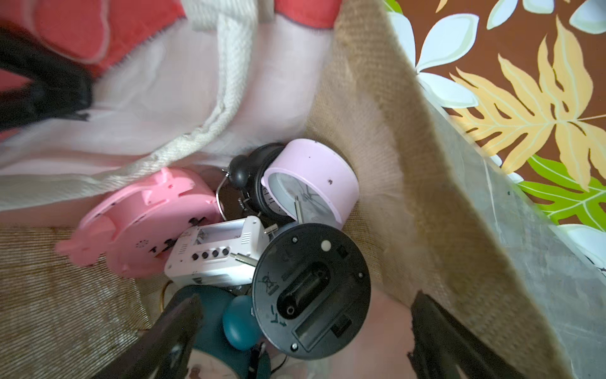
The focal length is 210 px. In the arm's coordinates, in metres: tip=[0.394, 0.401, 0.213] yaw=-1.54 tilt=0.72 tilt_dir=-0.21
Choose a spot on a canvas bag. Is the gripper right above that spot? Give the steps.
Canvas bag: at (369, 140)
Going straight down, the gripper lands at: (286, 286)
Error right in the picture ≈ 0.039 m
Error up in the picture ≈ 0.081 m
Picture right, in the arm's axes = (cos(yaw), sin(yaw)) = (cos(-1.54), sin(-1.54)) = (0.031, -1.000)
Picture up, in the arm's axes = (-sin(yaw), cos(yaw)) = (1.000, 0.031)
Move = error right × picture right + error up × picture up = 0.039 × (0.031, -1.000) + 0.081 × (1.000, 0.031) = (0.082, -0.036) m
New position = tip + move = (0.394, 0.401) + (0.082, -0.036) = (0.476, 0.365) m
Distance to move = √(0.082² + (-0.036)²) = 0.090 m
Lined up (within 0.02 m)? 0.090 ≥ 0.02, so no
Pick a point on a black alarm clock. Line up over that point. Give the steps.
Black alarm clock: at (247, 167)
Going straight down, the gripper lands at: (286, 286)
Error right in the picture ≈ -0.035 m
Error up in the picture ≈ 0.093 m
Picture right, in the arm's axes = (cos(yaw), sin(yaw)) = (cos(-1.54), sin(-1.54)) = (0.031, -1.000)
Picture up, in the arm's axes = (-sin(yaw), cos(yaw)) = (1.000, 0.031)
Move = error right × picture right + error up × picture up = -0.035 × (0.031, -1.000) + 0.093 × (1.000, 0.031) = (0.092, 0.038) m
New position = tip + move = (0.394, 0.401) + (0.092, 0.038) = (0.486, 0.439) m
Distance to move = √(0.092² + 0.038²) = 0.100 m
Lined up before moving (within 0.02 m)? 0.100 ≥ 0.02, so no
